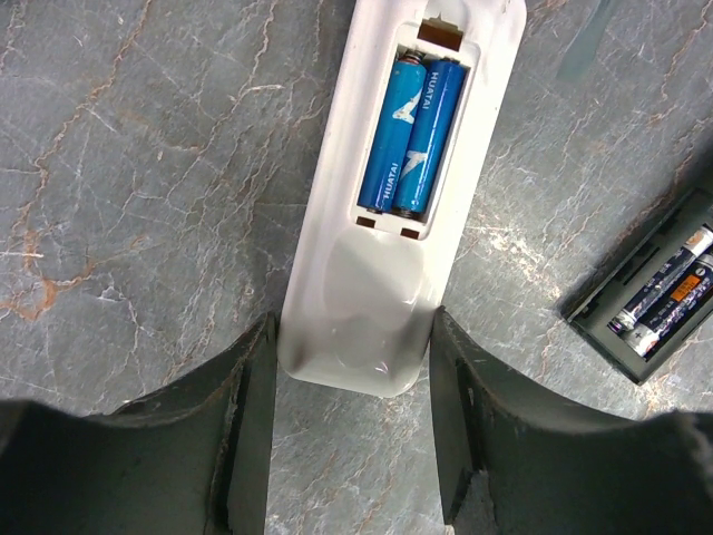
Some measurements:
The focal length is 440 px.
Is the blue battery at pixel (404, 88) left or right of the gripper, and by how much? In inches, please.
Probably 0.6 inches to the right.
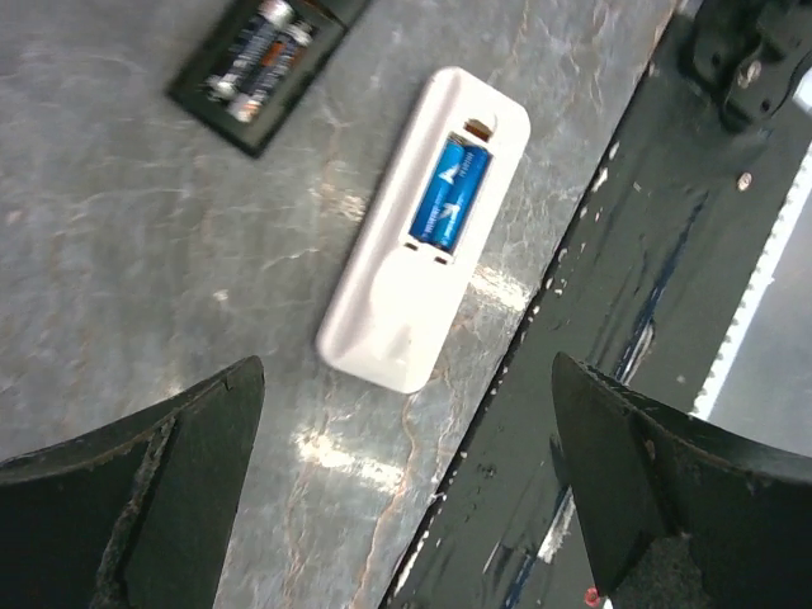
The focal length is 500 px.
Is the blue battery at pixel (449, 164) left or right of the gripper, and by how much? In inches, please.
Probably 0.7 inches to the right.
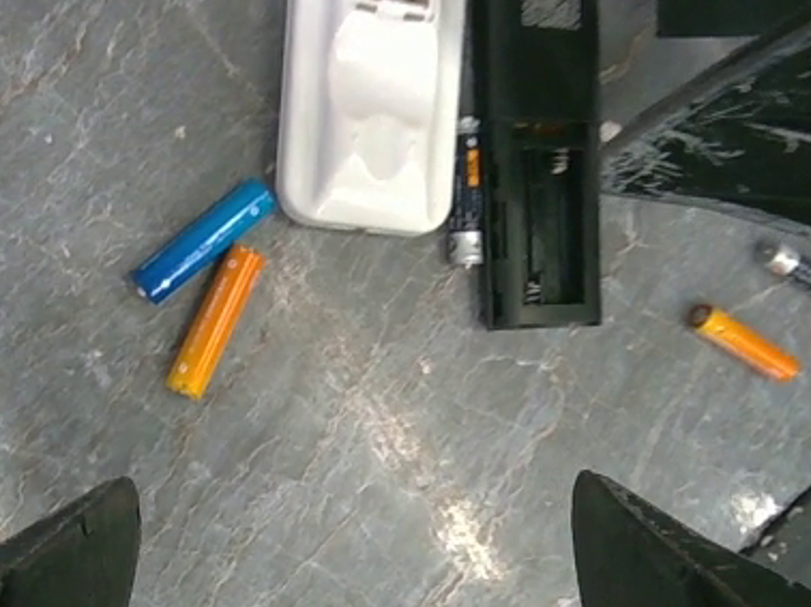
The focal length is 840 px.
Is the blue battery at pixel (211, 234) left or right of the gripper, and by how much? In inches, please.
Probably 1.5 inches to the left.
